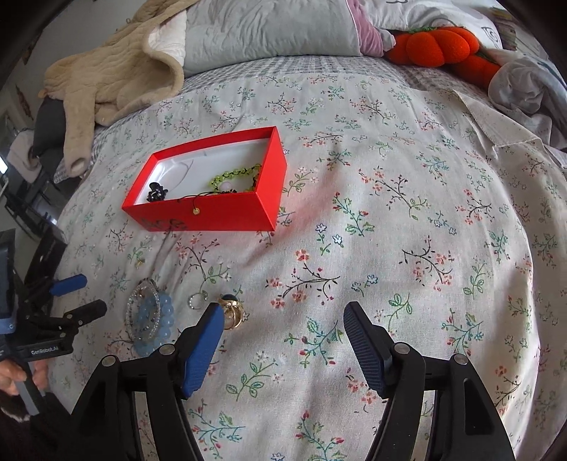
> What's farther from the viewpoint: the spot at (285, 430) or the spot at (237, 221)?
The spot at (237, 221).
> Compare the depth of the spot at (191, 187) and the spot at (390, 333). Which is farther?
The spot at (191, 187).
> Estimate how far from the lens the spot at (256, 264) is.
19.0 cm.
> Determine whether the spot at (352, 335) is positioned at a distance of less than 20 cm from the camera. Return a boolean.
True
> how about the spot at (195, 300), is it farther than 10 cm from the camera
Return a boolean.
True
